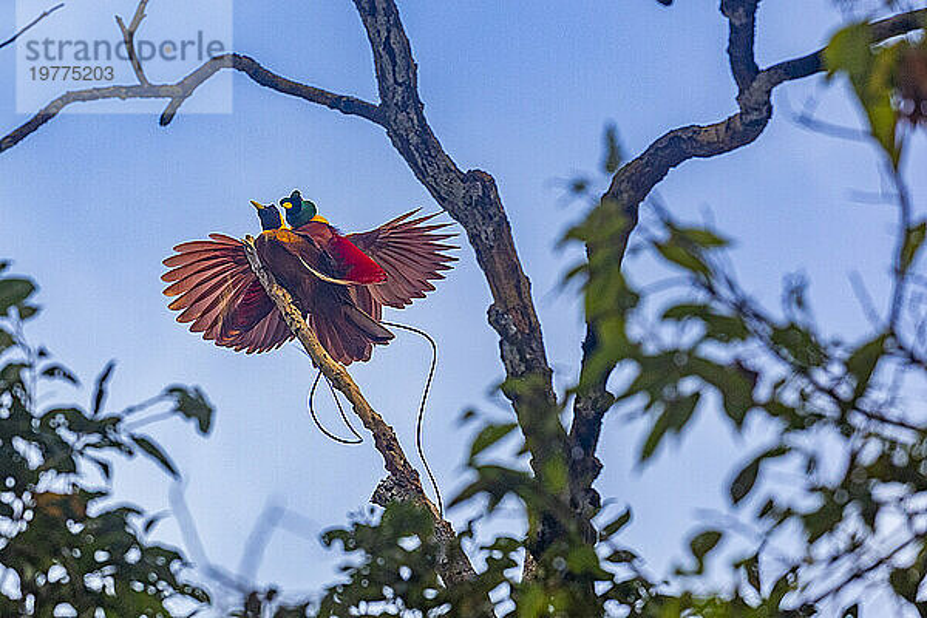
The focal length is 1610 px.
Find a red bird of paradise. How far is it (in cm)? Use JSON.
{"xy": [308, 275], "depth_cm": 264.7}
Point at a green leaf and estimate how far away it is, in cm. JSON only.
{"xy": [869, 81], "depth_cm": 133.3}
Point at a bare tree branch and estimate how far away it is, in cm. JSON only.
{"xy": [374, 425], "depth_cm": 231.2}
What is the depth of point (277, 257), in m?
2.651
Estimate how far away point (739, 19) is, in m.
1.994
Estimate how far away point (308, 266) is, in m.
2.647
